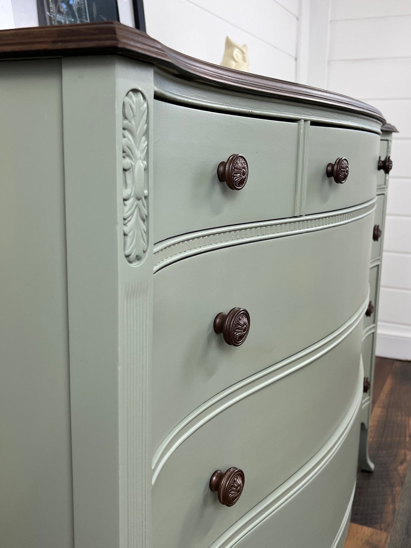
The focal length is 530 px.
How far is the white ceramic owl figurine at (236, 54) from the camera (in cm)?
127.1
